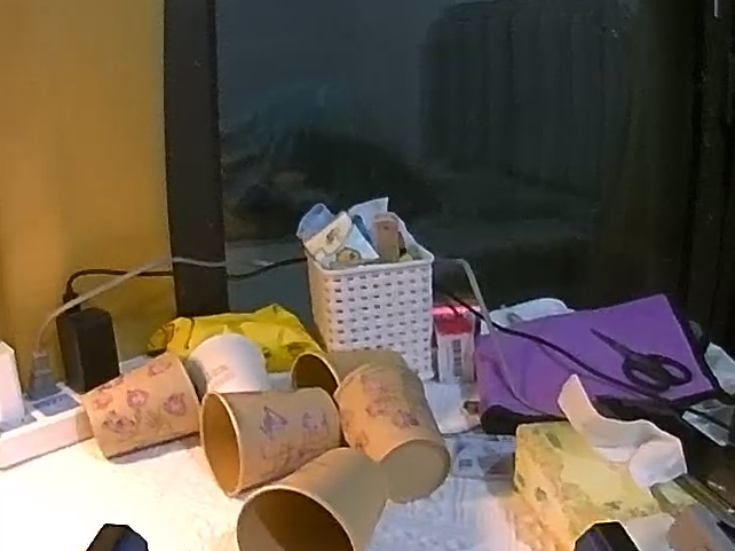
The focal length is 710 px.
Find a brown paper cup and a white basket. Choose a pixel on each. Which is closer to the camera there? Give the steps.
Brown paper cup: at (302, 532), depth ≈ 42.1 cm
White basket: at (379, 304), depth ≈ 60.2 cm
Compare the depths: 42.1 < 60.2
Closer to the camera: brown paper cup
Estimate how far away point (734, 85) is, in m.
0.925
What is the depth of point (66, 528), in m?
0.440
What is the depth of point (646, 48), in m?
1.047
